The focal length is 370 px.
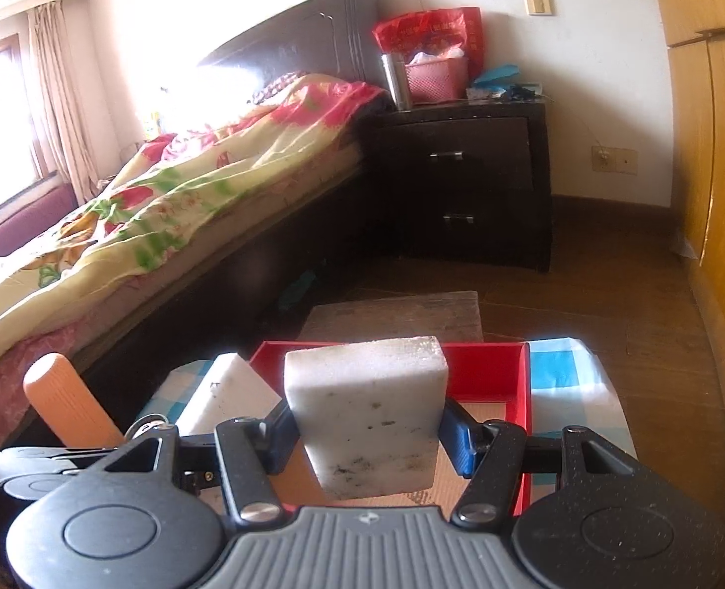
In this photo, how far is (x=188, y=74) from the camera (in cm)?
167.9

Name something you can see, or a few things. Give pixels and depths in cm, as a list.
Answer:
- red bag (429, 30): 101.2 cm
- wider white foam block (370, 414): 11.6 cm
- nightstand (464, 171): 93.7 cm

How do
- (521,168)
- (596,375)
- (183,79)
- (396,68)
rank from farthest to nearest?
(183,79) > (396,68) > (521,168) > (596,375)

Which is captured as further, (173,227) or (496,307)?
(496,307)

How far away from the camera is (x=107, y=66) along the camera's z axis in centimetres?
206.1

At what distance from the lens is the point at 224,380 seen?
0.200 meters

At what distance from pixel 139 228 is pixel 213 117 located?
103.6cm

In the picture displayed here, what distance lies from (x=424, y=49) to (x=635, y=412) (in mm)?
1201

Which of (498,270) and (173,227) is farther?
(498,270)

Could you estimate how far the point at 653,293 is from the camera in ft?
2.554

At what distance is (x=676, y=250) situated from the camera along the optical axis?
0.856m

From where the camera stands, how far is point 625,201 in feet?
3.399

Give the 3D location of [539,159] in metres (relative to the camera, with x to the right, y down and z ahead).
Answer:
(0.440, -0.345, 0.810)

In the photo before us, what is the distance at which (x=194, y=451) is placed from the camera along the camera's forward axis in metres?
0.083

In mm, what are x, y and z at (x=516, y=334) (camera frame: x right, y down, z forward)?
(355, 89, 799)

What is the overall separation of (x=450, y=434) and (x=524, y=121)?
891mm

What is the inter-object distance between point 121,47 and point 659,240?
3.470 meters

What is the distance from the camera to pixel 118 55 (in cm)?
196.5
